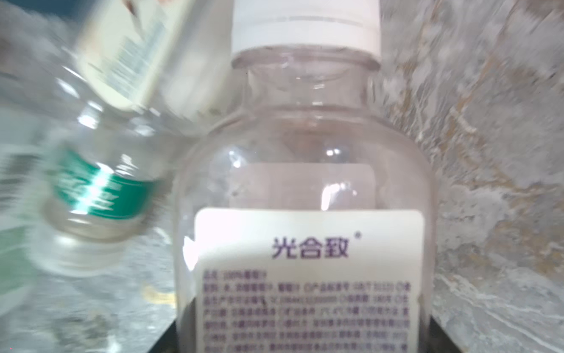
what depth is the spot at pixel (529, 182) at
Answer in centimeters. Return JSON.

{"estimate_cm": 14.1}

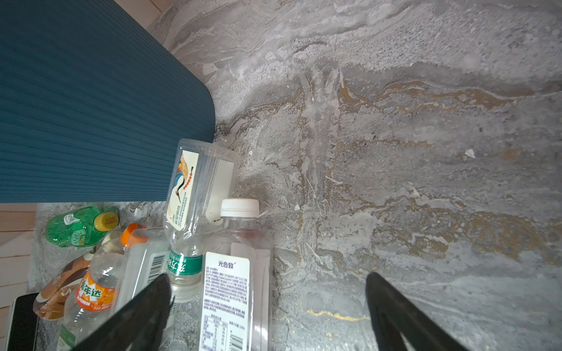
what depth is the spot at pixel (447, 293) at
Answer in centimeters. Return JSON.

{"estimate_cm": 14.1}

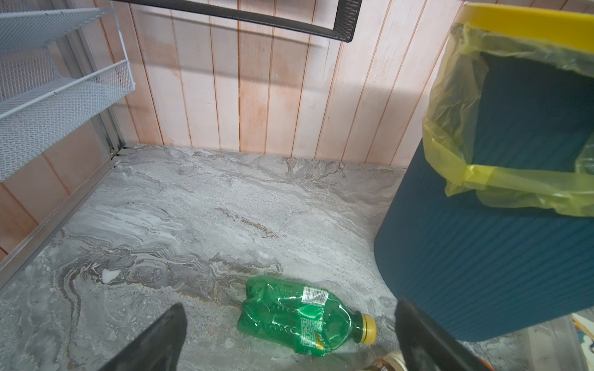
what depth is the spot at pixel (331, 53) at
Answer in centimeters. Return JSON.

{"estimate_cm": 45.4}

